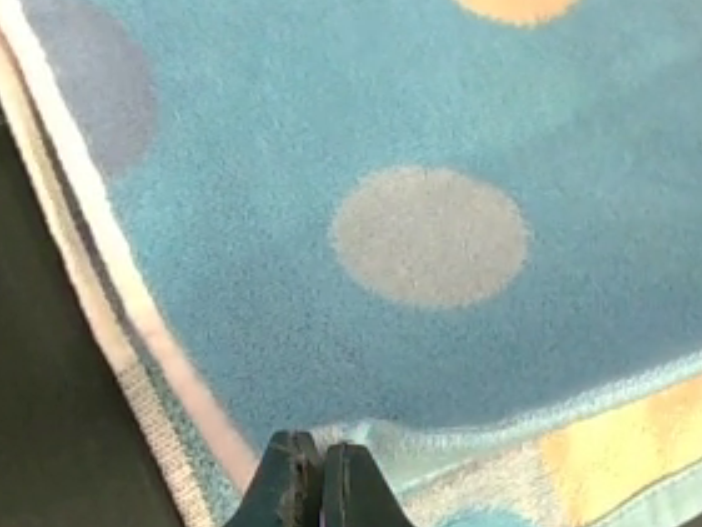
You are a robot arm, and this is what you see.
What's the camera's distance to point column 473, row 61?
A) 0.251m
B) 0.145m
A
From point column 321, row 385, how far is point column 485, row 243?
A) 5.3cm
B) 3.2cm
A
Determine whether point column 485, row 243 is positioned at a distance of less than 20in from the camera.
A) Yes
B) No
A
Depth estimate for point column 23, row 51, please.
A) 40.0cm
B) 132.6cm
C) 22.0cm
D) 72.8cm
C
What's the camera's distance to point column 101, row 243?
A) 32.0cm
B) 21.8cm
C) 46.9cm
B
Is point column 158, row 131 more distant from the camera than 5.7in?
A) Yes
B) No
A
